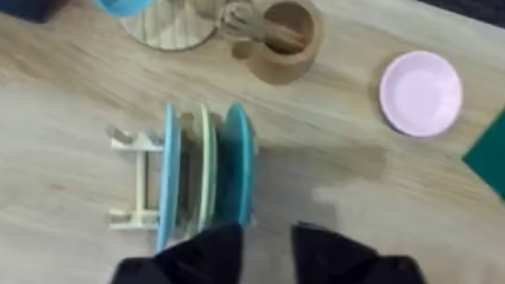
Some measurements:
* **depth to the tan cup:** 34.3 centimetres
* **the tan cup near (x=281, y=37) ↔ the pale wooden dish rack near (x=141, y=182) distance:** 16.9 centimetres
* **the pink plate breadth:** 8.0 centimetres
